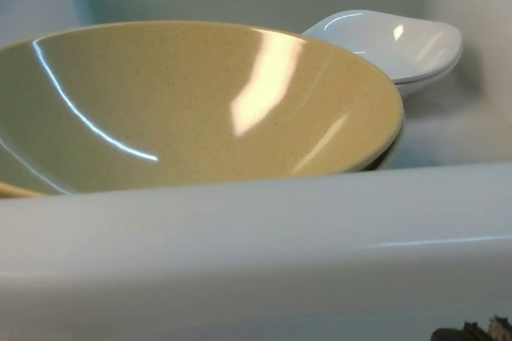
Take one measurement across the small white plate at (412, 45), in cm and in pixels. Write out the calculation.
True span ≈ 13.0 cm
Opposite edges: (303, 33), (458, 59)
Span in pixels = √((458 − 303)² + (59 − 33)²) = 157 px
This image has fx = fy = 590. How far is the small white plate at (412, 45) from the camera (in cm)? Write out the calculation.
Depth = focal length × true span / span in pixels = 590 × 13.0 / 157 = 48.9 cm
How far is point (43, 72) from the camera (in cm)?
32.7
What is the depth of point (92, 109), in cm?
34.5
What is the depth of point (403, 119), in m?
0.264
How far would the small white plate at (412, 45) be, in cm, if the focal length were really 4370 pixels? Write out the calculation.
Depth = focal length × true span / span in pixels = 4370 × 13.0 / 157 = 361.8 cm
